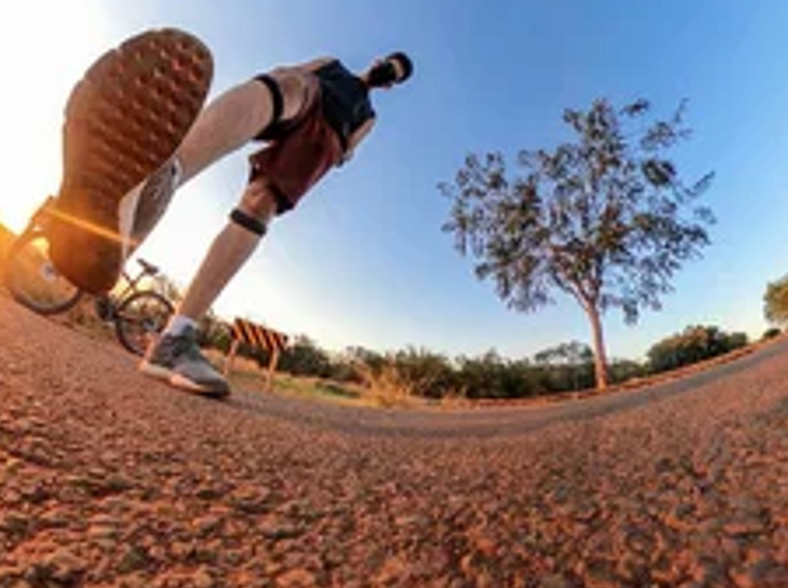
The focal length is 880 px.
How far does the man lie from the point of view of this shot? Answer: 10.6 ft.
